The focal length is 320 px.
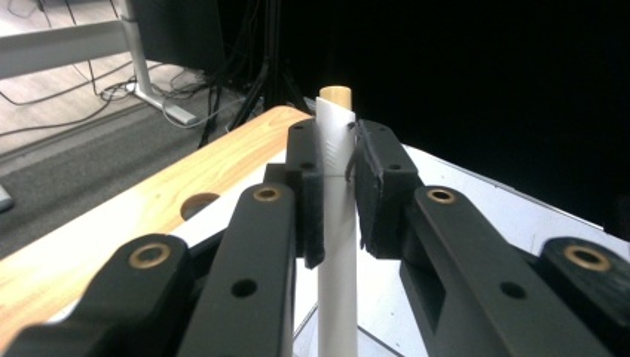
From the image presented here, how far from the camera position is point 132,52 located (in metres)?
1.443

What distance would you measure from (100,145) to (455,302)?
1603 millimetres

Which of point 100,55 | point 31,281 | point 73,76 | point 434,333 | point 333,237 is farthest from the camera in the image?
point 73,76

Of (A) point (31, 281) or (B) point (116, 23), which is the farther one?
(B) point (116, 23)

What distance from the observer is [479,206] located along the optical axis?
0.386m

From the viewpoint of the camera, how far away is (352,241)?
0.101 m

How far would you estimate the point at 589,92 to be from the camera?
776mm

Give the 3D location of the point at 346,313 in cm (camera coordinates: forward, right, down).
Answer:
(10.1, 1.0, 4.2)

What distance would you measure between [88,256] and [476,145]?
995 millimetres

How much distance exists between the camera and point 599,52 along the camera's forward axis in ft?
2.413

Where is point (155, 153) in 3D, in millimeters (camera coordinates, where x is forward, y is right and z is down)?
(1354, -673, -104)

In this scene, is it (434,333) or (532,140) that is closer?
(434,333)

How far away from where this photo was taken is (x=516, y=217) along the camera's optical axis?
0.379 metres

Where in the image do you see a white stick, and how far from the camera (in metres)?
(336,223), 0.097 metres

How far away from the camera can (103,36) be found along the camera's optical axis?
130.5 cm

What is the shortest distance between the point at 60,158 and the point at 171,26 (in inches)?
27.72

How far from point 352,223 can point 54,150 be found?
5.231 ft

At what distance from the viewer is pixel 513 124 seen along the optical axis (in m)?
0.897
